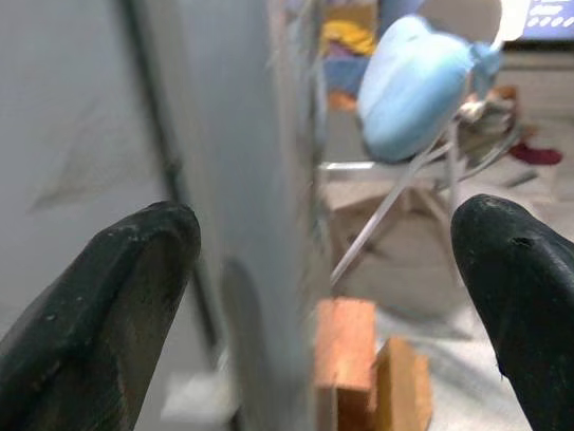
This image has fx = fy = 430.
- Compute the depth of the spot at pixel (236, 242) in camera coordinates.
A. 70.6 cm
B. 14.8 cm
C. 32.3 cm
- B
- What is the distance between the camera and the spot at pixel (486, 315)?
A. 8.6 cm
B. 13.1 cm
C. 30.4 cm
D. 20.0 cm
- A
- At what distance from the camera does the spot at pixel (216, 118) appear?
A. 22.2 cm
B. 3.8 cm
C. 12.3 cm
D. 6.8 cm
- C
